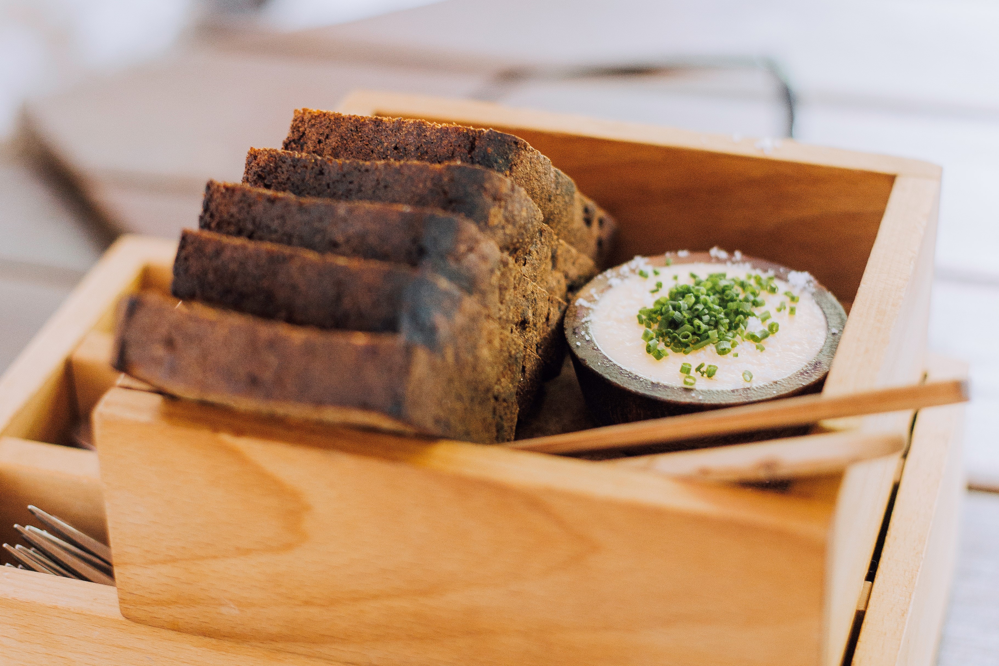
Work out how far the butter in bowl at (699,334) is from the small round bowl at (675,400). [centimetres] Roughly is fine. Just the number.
3
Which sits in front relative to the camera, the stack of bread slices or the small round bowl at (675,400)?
stack of bread slices
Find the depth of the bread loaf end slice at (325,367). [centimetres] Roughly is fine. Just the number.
26
